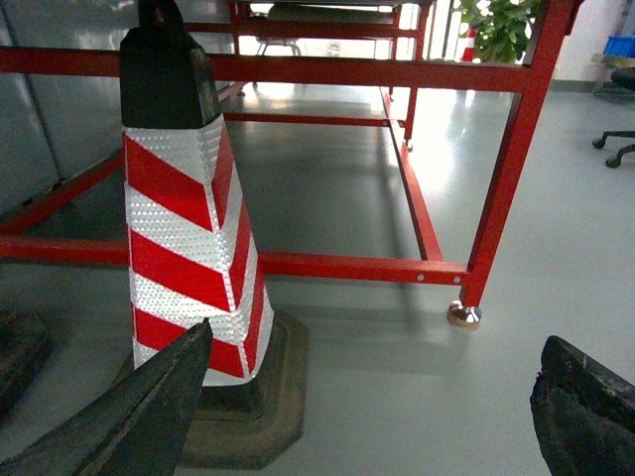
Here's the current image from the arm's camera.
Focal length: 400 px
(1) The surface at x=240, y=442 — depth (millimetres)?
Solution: 654 mm
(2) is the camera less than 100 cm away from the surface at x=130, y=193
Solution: Yes
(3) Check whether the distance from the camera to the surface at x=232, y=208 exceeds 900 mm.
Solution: No
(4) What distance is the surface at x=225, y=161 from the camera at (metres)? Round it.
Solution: 0.58 m
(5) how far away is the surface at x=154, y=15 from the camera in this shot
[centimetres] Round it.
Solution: 49 cm
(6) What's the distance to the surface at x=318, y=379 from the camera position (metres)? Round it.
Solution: 0.81 m
